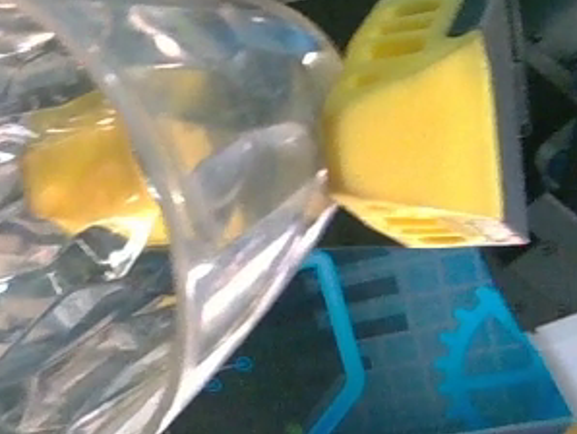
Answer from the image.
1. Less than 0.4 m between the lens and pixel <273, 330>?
No.
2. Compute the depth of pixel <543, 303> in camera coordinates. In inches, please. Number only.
12.3
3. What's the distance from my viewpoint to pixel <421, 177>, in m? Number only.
0.135
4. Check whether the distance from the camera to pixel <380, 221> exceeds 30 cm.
No.
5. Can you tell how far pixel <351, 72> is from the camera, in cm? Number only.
13.8
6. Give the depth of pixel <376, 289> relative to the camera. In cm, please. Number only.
76.7
